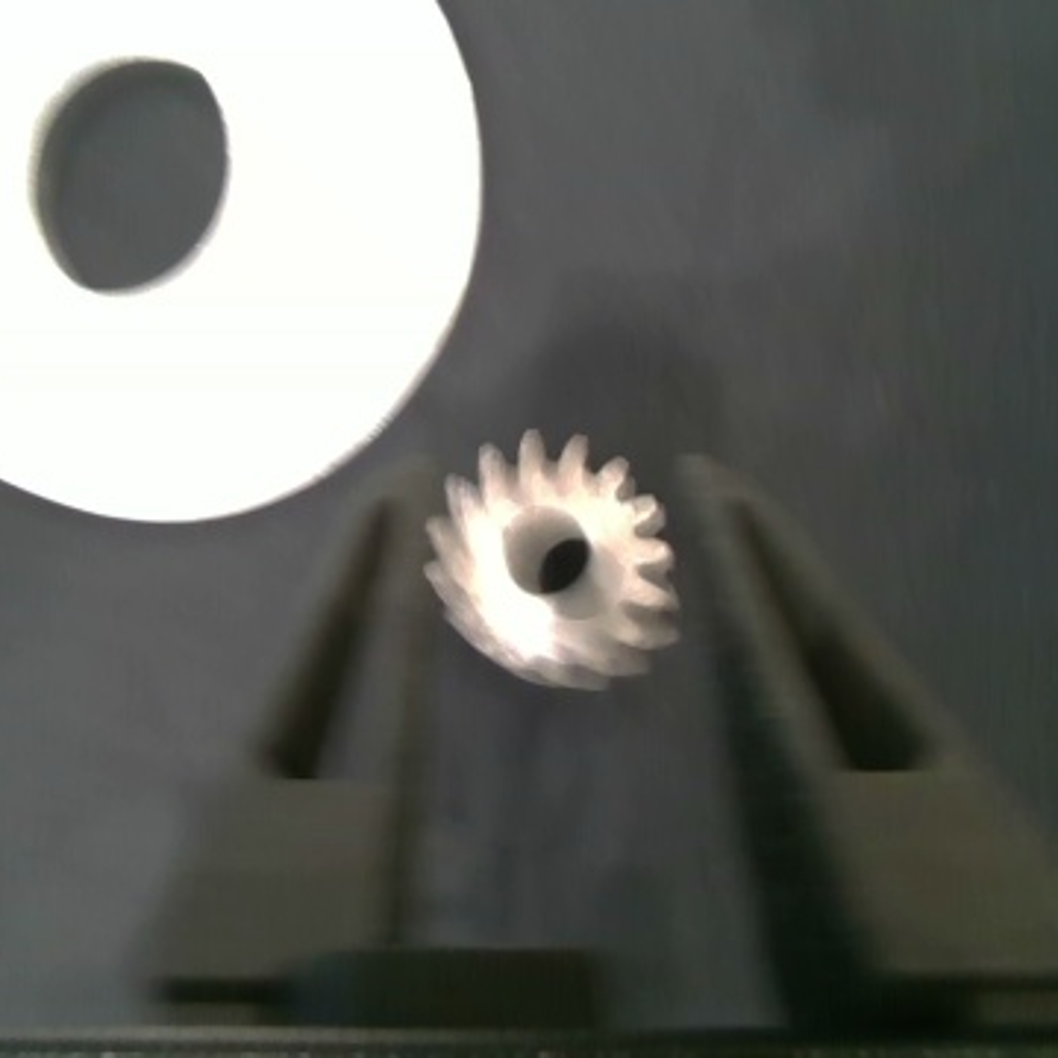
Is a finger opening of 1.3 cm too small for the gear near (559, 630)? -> Yep
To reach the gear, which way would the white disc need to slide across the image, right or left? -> Right
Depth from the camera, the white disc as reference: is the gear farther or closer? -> Closer
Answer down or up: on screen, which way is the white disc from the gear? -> Up
